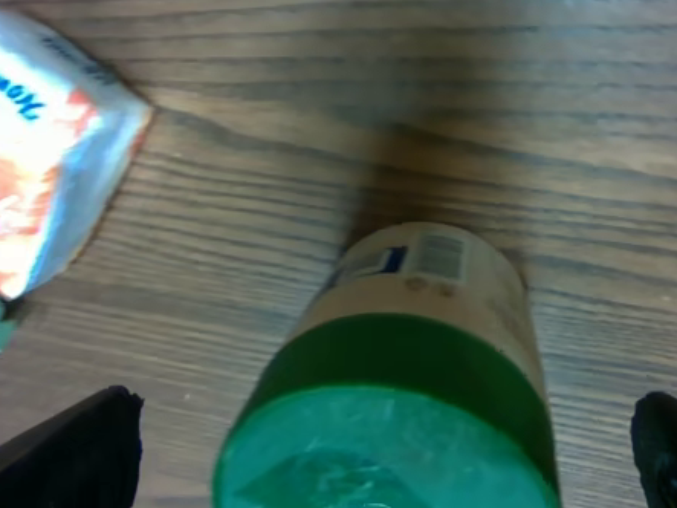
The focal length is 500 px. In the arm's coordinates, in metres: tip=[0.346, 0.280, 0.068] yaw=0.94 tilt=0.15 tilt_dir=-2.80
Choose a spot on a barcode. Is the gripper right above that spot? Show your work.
Barcode: pixel (437, 260)
Going straight down, the gripper lands at: (396, 415)
Error right in the picture ≈ 0.005 m
Error up in the picture ≈ 0.015 m
Picture right, in the arm's axes = (cos(yaw), sin(yaw)) = (cos(0.94), sin(0.94)) = (0.590, 0.808)
Picture up, in the arm's axes = (-sin(yaw), cos(yaw)) = (-0.808, 0.590)
Move = error right · picture right + error up · picture up = 0.005 · (0.590, 0.808) + 0.015 · (-0.808, 0.590) = (-0.009, 0.013) m
New position = tip + move = (0.346, 0.280) + (-0.009, 0.013) = (0.337, 0.293) m
Length of the move = √((-0.009)² + 0.013²) = 0.016 m
Lined up (within 0.02 m)? 0.016 < 0.02, so yes
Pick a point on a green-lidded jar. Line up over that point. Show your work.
Green-lidded jar: pixel (393, 421)
Going straight down, the gripper lands at: (396, 415)
Error right in the picture ≈ 0.001 m
Error up in the picture ≈ 0.009 m
Picture right, in the arm's axes = (cos(yaw), sin(yaw)) = (cos(0.94), sin(0.94)) = (0.590, 0.808)
Picture up, in the arm's axes = (-sin(yaw), cos(yaw)) = (-0.808, 0.590)
Move = error right · picture right + error up · picture up = 0.001 · (0.590, 0.808) + 0.009 · (-0.808, 0.590) = (-0.007, 0.006) m
New position = tip + move = (0.346, 0.280) + (-0.007, 0.006) = (0.339, 0.286) m
Length of the move = √((-0.007)² + 0.006²) = 0.009 m
Lined up to begin with (within 0.02 m)? 0.009 < 0.02, so yes
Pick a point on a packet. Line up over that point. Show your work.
Packet: pixel (29, 120)
Going straight down, the gripper lands at: (396, 415)
Error right in the picture ≈ -0.105 m
Error up in the picture ≈ 0.049 m
Picture right, in the arm's axes = (cos(yaw), sin(yaw)) = (cos(0.94), sin(0.94)) = (0.590, 0.808)
Picture up, in the arm's axes = (-sin(yaw), cos(yaw)) = (-0.808, 0.590)
Move = error right · picture right + error up · picture up = -0.105 · (0.590, 0.808) + 0.049 · (-0.808, 0.590) = (-0.102, -0.056) m
New position = tip + move = (0.346, 0.280) + (-0.102, -0.056) = (0.244, 0.224) m
Length of the move = √((-0.102)² + (-0.056)²) = 0.116 m
Lined up to begin with (within 0.02 m)? 0.116 ≥ 0.02, so no
